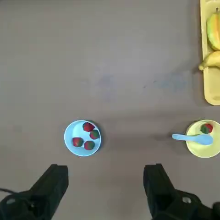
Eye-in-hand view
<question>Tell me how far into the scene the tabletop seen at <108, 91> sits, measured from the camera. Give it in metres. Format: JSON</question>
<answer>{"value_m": 0.584}</answer>
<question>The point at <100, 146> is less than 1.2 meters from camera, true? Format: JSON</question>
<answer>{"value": true}</answer>
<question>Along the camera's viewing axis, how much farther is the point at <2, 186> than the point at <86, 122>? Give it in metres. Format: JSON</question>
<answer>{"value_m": 0.106}</answer>
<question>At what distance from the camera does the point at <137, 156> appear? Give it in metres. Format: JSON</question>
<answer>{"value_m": 0.602}</answer>
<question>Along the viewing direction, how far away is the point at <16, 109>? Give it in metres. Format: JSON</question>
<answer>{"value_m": 0.634}</answer>
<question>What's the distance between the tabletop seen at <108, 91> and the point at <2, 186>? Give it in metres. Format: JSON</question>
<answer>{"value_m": 0.546}</answer>
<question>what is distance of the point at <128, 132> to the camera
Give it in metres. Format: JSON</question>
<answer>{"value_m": 0.595}</answer>
